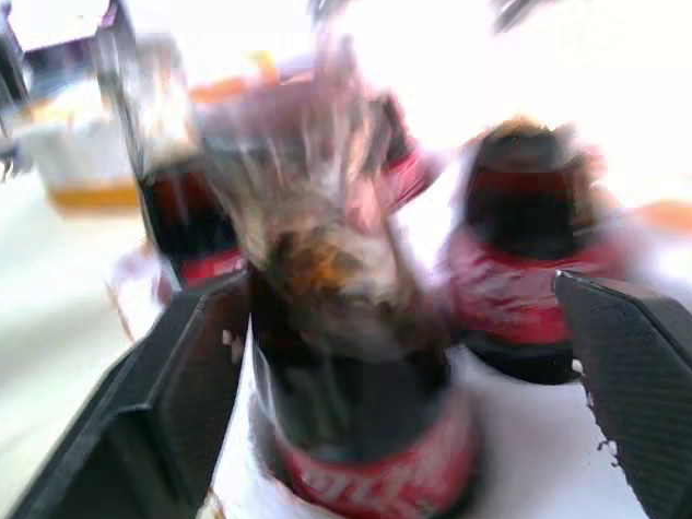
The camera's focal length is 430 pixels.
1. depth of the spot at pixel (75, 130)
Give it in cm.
About 40.3 cm
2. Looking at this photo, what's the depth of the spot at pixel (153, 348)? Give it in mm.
About 65 mm
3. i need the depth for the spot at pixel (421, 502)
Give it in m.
About 0.102 m
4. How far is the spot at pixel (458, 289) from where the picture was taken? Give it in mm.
About 147 mm
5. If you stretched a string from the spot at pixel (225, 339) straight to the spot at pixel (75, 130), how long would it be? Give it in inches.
About 16.7 in
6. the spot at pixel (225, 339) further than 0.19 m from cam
No
